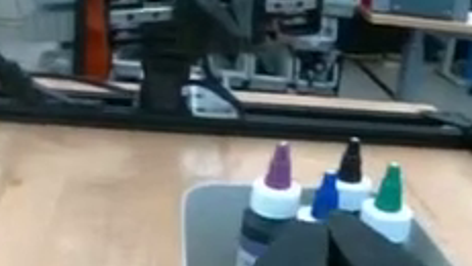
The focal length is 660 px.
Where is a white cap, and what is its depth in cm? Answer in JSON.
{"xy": [276, 203], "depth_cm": 36.0}
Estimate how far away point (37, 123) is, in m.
0.71
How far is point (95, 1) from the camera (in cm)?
258.0
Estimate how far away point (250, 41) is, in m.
0.50
